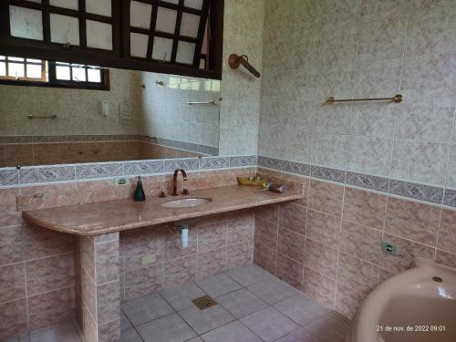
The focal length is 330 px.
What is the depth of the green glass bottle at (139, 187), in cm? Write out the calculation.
Edges: (139, 176), (139, 201)
Physical size ≈ 18.3 cm
Size in the image = 201 − 176 = 25 px
Depth = focal length × physical size / size in the image = 330 × 18.3 / 25 = 241.6 cm
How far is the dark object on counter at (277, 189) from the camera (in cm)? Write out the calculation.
Edges: (268, 187), (285, 189)
Physical size ≈ 14.5 cm
Size in the image = √((285 − 268)² + (189 − 187)²) = 17 px
Depth = focal length × physical size / size in the image = 330 × 14.5 / 17 = 281.5 cm
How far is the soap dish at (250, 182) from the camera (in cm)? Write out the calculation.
Edges: (237, 181), (267, 181)
Physical size ≈ 26.8 cm
Size in the image = 267 − 237 = 30 px
Depth = focal length × physical size / size in the image = 330 × 26.8 / 30 = 294.8 cm
